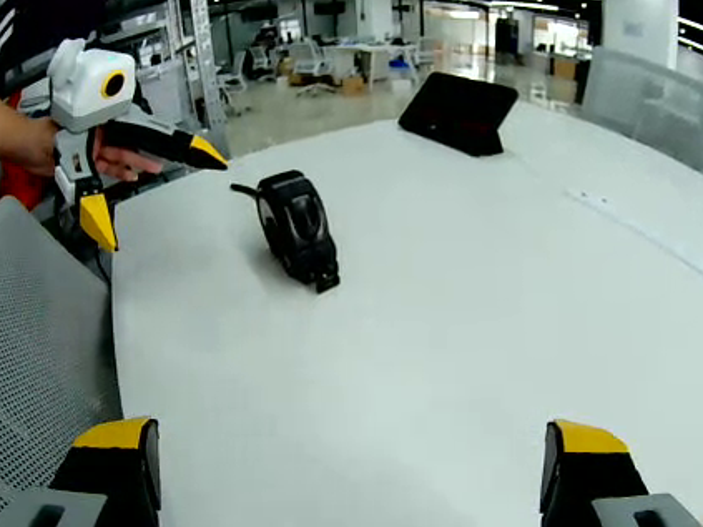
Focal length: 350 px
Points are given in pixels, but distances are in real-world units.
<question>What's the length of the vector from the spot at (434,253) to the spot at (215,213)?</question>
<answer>281 millimeters</answer>
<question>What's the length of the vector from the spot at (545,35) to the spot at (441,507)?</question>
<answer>6574 millimeters</answer>
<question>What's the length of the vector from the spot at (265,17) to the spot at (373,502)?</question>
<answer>6277 millimeters</answer>
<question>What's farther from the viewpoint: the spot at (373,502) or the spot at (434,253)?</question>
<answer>The spot at (434,253)</answer>
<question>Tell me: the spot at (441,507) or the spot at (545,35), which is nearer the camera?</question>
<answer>The spot at (441,507)</answer>
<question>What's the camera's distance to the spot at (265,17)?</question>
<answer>4628 millimeters</answer>
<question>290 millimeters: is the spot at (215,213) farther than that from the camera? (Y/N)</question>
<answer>Y</answer>
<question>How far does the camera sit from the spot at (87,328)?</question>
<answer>262 millimeters</answer>
